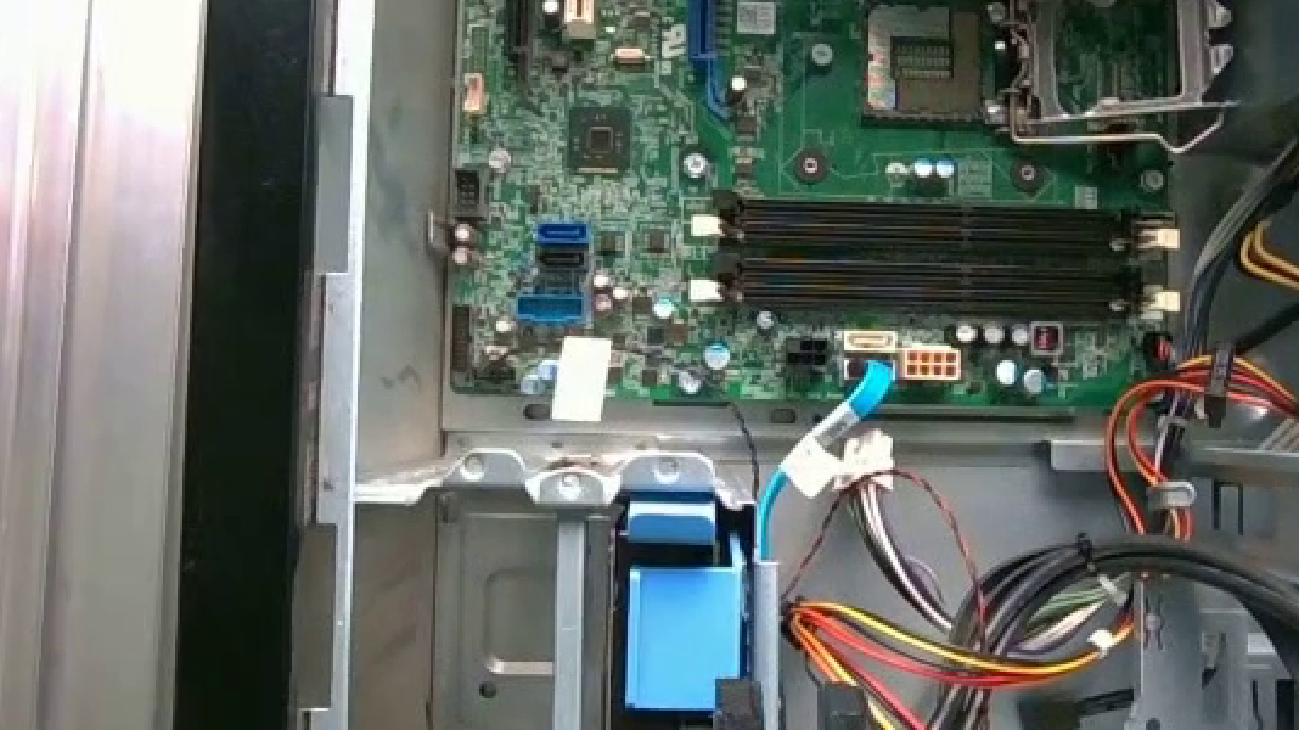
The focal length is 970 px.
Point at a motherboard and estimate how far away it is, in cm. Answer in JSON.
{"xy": [838, 42], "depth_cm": 32.8}
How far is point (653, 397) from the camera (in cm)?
32.0
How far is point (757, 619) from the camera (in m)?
0.190
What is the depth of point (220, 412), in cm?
16.1
